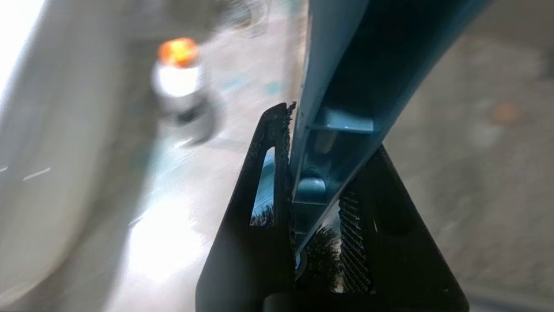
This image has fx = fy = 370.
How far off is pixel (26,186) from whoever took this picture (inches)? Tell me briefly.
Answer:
Depth: 12.3 in.
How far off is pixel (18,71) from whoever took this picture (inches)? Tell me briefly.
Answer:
Depth: 10.2 in.
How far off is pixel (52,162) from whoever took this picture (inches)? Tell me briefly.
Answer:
Depth: 13.7 in.
